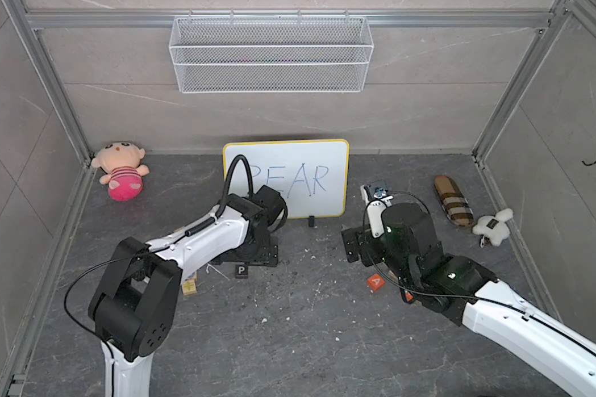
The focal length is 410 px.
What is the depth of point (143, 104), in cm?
112.8
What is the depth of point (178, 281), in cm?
51.5
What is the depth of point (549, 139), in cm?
101.0
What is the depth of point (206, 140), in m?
1.24
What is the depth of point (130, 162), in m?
1.12
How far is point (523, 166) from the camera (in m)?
1.11
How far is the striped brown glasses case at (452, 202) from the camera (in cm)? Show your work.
Real size ~ 16.7 cm
Edges: (436, 175), (468, 228)
Size in pixels = sqrt((468 - 436)**2 + (228 - 175)**2) = 62 px
Distance from the camera = focal length * real size / size in pixels = 410 * 16.7 / 62 = 110.4 cm
